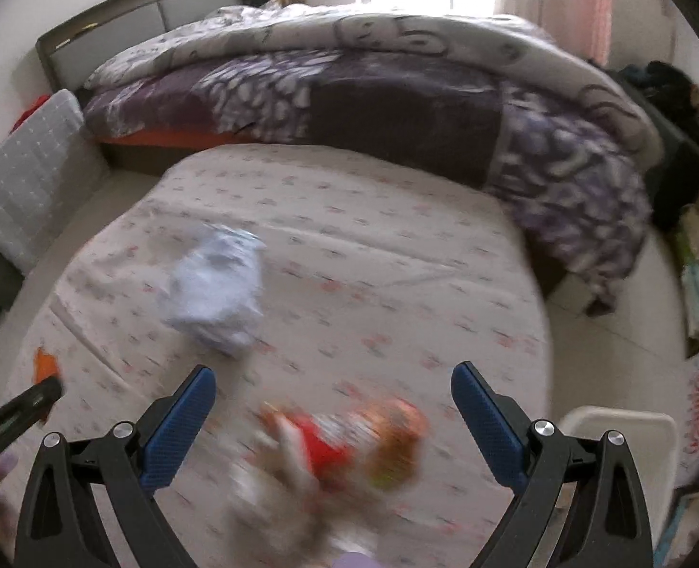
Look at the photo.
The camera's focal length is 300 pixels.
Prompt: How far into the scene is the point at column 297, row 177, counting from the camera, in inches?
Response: 13.0

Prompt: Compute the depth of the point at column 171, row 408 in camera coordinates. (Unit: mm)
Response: 73

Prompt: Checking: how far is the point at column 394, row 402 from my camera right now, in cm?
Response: 19.9

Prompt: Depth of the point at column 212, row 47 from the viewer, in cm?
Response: 51.5

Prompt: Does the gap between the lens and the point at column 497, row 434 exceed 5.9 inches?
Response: No.

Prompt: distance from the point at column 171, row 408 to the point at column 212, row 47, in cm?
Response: 83.7

